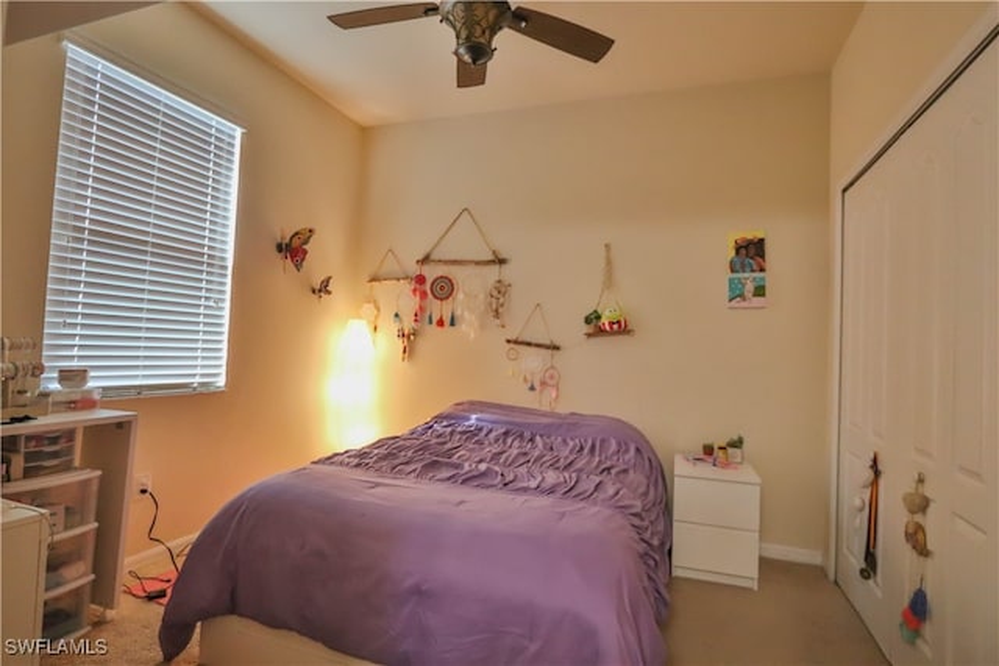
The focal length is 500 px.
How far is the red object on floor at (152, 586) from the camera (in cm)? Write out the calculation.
Edge pixels: (122, 586), (173, 586)
Physical size ≈ 23.2 cm
Apparent size = 173 - 122 = 51 px
Distance from the camera = focal length * physical size / apparent size = 500 * 23.2 / 51 = 227.5 cm
